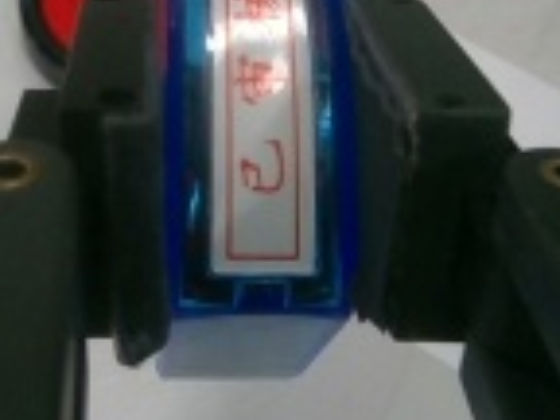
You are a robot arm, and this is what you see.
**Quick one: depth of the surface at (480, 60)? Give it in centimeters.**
27.9

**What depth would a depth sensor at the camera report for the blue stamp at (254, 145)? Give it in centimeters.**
9.8

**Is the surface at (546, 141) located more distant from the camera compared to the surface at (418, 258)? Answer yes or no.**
Yes.

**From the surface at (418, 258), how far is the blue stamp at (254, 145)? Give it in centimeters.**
2.2

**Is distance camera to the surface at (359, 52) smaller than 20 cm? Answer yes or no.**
Yes.

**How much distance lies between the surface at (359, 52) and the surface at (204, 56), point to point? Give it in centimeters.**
1.9

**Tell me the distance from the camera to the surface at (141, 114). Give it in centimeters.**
8.2

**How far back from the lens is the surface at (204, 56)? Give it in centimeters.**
9.9

